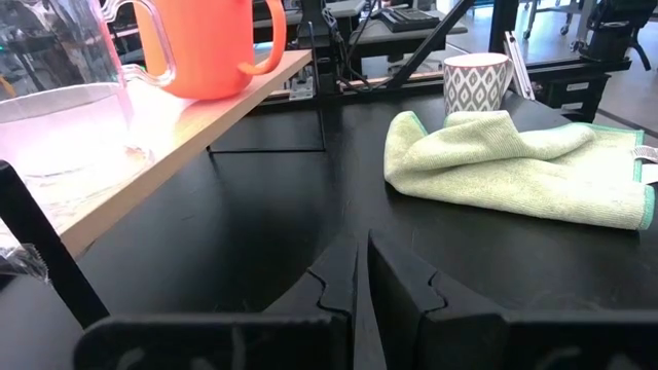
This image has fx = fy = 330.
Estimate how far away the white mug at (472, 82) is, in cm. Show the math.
True size ≈ 8.9 cm
Opposite edges: (443, 85), (510, 79)
Size in the image = √((510 − 443)² + (85 − 79)²) = 67 px
Depth = focal length × true size ÷ size in the image = 330 × 8.9 ÷ 67 = 43.8 cm
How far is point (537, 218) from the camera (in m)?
0.33
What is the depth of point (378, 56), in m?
1.04
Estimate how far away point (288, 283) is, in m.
0.29
